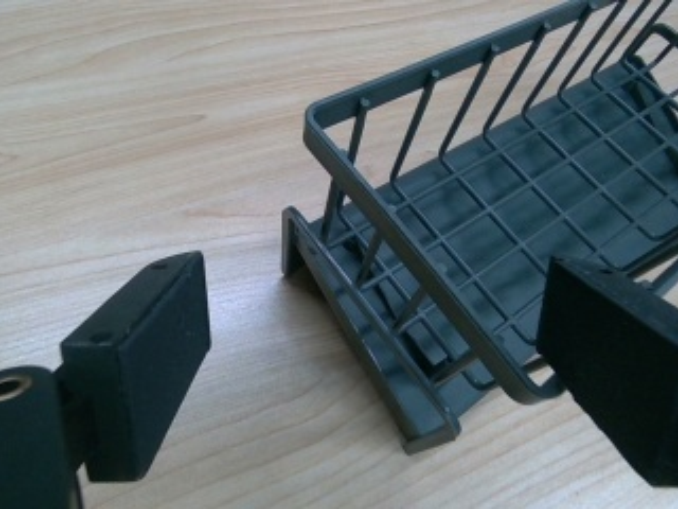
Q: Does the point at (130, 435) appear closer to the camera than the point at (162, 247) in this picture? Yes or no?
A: Yes.
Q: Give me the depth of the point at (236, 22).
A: 28.5 cm.
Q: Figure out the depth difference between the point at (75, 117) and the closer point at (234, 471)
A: 6.1 cm.
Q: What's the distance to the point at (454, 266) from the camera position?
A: 20.0 cm.
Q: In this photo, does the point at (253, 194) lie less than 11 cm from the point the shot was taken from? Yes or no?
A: No.
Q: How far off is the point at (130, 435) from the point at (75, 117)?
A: 22.3 cm.
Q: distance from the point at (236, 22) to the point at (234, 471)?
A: 25.5 cm.
